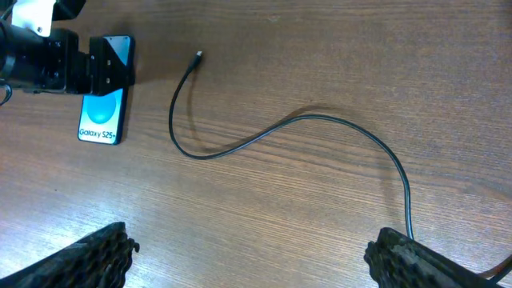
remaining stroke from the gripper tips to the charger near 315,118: 8 inches.
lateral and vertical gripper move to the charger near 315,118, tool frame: 3 inches right / 1 inch down.
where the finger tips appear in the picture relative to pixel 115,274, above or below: Above.
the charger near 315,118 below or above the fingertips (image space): Above.
